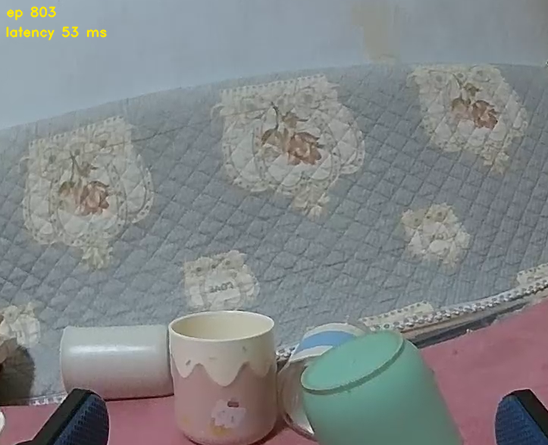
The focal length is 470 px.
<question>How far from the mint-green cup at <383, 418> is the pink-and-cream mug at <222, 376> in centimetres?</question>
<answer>12.2</answer>
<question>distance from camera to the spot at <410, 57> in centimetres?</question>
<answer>73.8</answer>
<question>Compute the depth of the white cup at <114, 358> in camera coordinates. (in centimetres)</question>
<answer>41.8</answer>
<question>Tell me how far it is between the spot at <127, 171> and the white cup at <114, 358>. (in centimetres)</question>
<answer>27.9</answer>
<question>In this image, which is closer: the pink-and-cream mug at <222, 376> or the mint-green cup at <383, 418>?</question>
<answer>mint-green cup</answer>
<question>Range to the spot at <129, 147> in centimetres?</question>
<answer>61.5</answer>
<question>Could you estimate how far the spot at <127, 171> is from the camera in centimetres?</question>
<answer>60.9</answer>
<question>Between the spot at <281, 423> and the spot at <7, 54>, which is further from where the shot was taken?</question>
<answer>spot at <7, 54></answer>
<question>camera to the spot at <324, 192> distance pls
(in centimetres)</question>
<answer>61.3</answer>
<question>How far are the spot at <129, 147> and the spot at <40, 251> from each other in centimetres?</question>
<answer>18.7</answer>
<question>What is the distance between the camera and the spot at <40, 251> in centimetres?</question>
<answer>58.2</answer>
